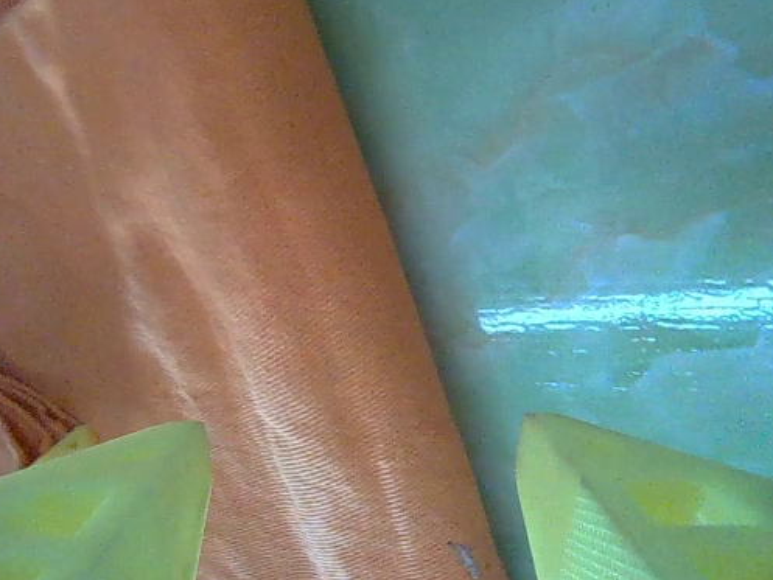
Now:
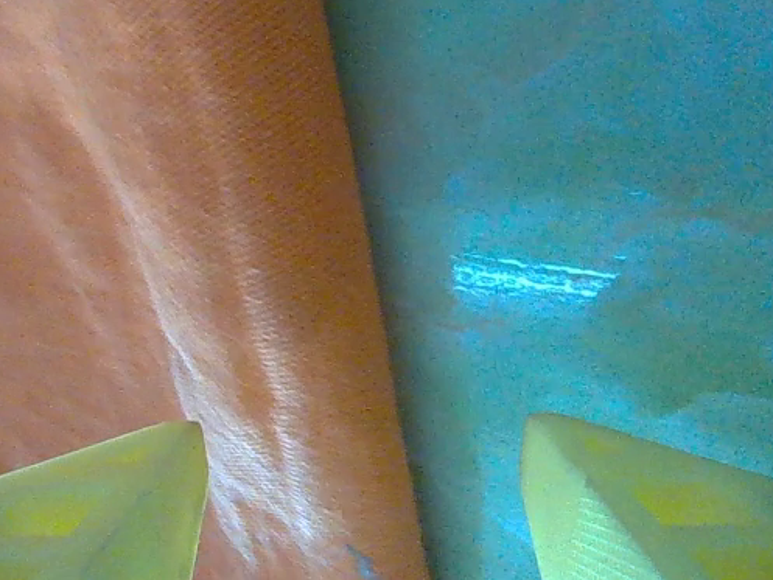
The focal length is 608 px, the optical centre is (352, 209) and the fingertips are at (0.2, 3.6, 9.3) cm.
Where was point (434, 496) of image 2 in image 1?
[492, 494]
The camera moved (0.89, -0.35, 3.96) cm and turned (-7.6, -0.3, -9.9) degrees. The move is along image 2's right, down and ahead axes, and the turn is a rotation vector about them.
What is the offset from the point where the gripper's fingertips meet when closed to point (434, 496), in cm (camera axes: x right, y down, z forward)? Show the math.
Match in image 1: (492, 494)
Lens distortion: small
Corrected for the turn = (492, 494) rotated by (7.6, 0.3, 9.9) degrees = (446, 420)
Parallax in y = 420 − 496 = -76 px
Pixels from centre = 420 − 209 = 211 px
Depth = (focal length × move down − pixels from centre × move ahead) / parallax = (608 × (-0.35) − 211 × 3.96) / (-76) = (-212.8 − 835.56) / (-76) = -1048.36 / (-76) = 13.8 cm
Right of the camera = (x − centre x) × depth / focal length = (434 − 352) × 13.8 / 608 = 1.9 cm
Down from the camera = (y − centre y) × depth / focal length = (496 − 209) × 13.8 / 608 = 6.5 cm
Offset = (right, down, depth) − fingertips = (1.9, 6.5, 13.8) − (0.2, 3.6, 9.3) = (1.7, 2.9, 4.5) cm
Would closing now pinch that exact spot? no
